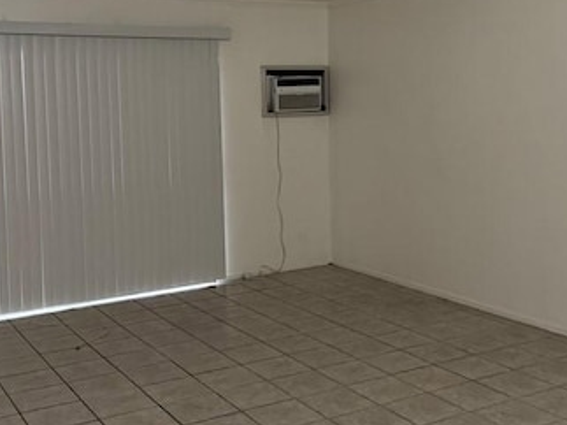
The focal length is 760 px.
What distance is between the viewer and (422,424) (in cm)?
361

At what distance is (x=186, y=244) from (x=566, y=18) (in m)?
3.37

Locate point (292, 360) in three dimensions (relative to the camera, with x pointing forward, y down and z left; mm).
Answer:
(4521, 853, -53)

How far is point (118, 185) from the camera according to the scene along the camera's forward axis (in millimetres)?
5899

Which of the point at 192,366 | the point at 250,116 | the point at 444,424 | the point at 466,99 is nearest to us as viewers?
the point at 444,424

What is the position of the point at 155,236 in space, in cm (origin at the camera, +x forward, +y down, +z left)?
(610, 18, 101)

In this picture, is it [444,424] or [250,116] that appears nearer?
[444,424]

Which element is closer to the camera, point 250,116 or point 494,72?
point 494,72

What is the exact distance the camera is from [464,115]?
5352mm

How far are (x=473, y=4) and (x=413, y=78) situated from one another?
833 mm

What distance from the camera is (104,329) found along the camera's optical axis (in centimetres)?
527

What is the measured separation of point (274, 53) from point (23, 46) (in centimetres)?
209

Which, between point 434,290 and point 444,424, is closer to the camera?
point 444,424

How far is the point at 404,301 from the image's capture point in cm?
574

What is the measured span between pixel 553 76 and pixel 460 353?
178 cm

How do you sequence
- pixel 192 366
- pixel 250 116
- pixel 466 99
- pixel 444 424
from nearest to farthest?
pixel 444 424
pixel 192 366
pixel 466 99
pixel 250 116

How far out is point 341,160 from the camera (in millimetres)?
6782

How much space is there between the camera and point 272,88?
643 cm

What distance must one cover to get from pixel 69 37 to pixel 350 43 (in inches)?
92.2

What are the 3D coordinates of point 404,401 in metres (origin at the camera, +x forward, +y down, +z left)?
(3.88, 0.93, -0.60)

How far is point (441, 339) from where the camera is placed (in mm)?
4816

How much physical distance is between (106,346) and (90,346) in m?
0.10

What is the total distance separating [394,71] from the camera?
6009mm
